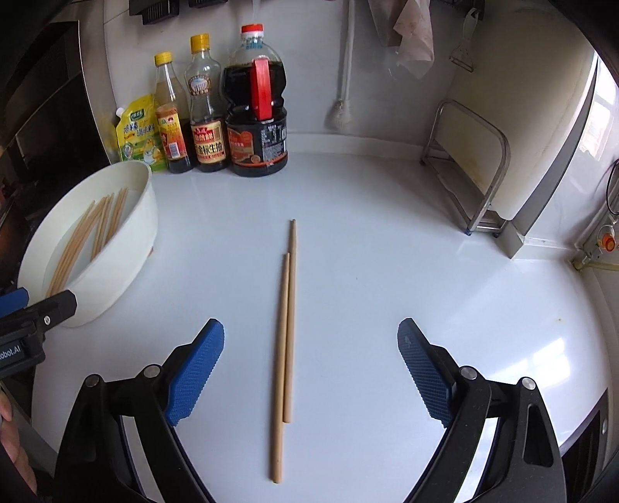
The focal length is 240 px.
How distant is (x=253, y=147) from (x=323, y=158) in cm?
14.9

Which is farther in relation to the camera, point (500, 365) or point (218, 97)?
point (218, 97)

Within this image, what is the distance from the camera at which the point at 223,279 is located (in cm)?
25.3

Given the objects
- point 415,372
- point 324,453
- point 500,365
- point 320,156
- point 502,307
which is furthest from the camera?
point 320,156

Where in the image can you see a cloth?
(411, 34)

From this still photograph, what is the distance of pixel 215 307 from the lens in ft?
0.762

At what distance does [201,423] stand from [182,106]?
1.500 ft

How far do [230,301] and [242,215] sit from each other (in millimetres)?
134

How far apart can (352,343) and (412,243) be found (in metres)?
0.164

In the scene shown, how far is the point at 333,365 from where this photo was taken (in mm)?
203

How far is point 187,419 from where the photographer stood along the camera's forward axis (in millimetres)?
159

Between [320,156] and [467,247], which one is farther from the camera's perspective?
[320,156]

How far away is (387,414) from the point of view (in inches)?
6.84

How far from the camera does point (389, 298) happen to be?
0.248 meters

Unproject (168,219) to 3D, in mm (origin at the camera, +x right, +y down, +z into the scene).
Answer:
(-217, -67, 312)

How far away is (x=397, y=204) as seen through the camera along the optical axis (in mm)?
349

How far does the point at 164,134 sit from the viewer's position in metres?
0.318

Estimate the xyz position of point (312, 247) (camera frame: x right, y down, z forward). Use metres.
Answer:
(0.002, -0.019, 0.286)
